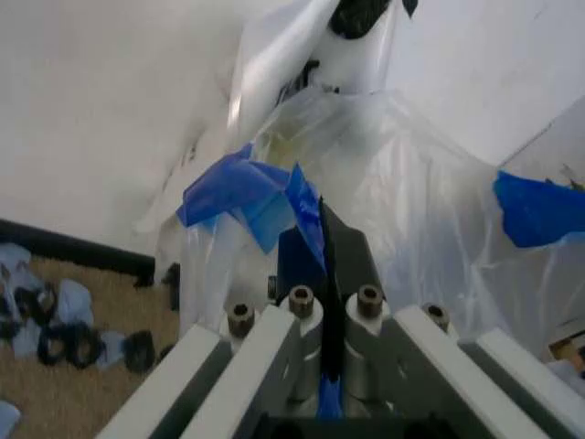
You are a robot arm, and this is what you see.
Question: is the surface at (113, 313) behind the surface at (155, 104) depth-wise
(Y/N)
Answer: Y.

